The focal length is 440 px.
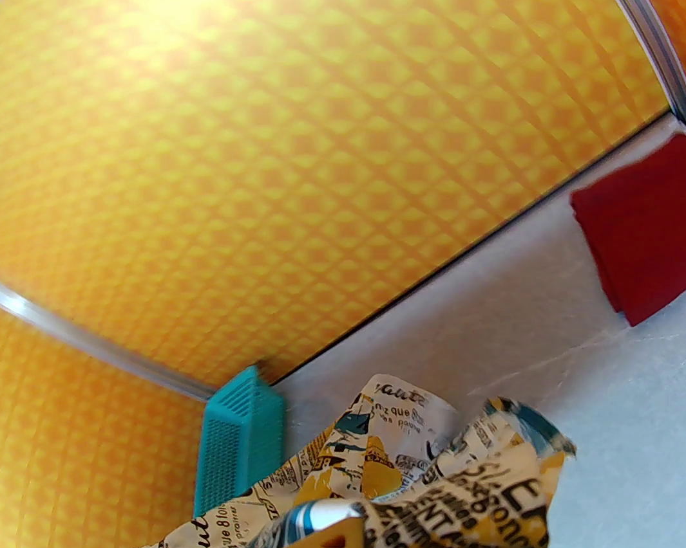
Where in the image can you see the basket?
[237, 442]

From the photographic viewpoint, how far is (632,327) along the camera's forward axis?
1.350ft

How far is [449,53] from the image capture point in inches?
19.14

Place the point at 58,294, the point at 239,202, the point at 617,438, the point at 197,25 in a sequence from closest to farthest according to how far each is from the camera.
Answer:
the point at 617,438 → the point at 197,25 → the point at 239,202 → the point at 58,294

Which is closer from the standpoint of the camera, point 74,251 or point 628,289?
point 628,289

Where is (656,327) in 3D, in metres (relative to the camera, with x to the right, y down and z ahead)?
(0.352, 0.054, 0.387)

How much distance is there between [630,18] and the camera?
1.307 ft

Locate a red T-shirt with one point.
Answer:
(664, 222)

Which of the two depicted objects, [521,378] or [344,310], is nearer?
[521,378]

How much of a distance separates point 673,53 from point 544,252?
14.85 inches

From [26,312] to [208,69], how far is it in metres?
0.680

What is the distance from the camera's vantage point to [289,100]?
534mm

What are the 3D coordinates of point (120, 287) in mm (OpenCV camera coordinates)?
(-437, 21, 764)

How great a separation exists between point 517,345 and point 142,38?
0.640m

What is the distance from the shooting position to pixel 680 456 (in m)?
0.296

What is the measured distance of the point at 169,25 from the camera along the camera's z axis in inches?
17.28

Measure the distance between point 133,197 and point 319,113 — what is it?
12.78 inches

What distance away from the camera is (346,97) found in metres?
0.534

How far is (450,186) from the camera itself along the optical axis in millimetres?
635
